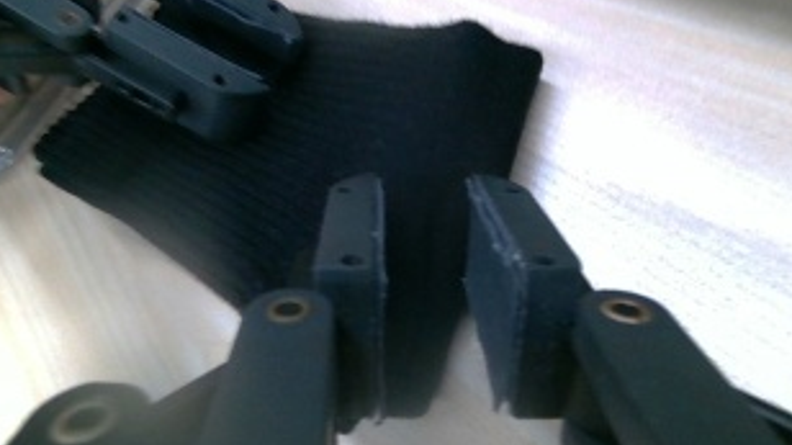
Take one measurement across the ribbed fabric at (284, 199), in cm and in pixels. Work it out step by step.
Real size ~ 8.1 cm
Endpoints: (221, 292), (402, 29)
Size in pixels = sqrt((402 - 221)**2 + (292 - 29)**2) = 319 px
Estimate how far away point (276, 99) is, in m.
0.161
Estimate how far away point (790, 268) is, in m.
0.099
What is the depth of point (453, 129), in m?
0.110
